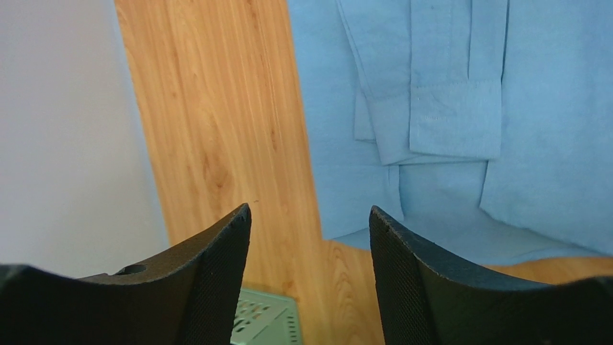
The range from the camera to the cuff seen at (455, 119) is 25.0 cm.
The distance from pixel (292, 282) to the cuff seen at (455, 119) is 26.1 cm.
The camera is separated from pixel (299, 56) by 30.6 cm.
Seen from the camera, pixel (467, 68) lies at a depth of 23.8 cm.
